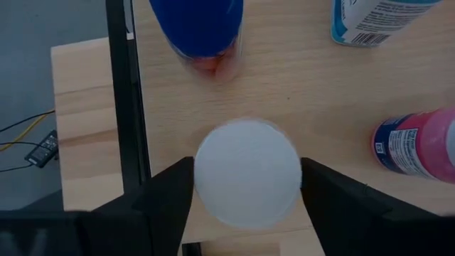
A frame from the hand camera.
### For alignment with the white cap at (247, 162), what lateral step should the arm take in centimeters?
0.3cm to the left

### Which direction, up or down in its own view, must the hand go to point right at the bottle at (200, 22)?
up

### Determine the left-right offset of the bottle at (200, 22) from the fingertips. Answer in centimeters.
2.1cm to the left

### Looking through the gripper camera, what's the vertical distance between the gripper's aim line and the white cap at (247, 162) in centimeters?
1.3cm up

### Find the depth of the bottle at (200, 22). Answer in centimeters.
8.5cm

